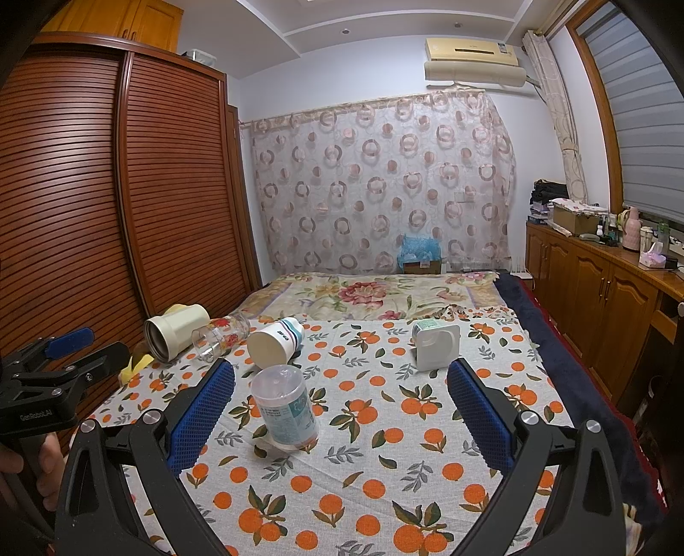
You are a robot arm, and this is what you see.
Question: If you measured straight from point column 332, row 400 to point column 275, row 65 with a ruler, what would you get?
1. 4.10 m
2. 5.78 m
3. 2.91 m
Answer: 3.

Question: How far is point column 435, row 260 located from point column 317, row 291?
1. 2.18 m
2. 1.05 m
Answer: 2.

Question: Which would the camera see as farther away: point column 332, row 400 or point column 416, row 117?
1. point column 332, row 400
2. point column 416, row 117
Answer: 2.

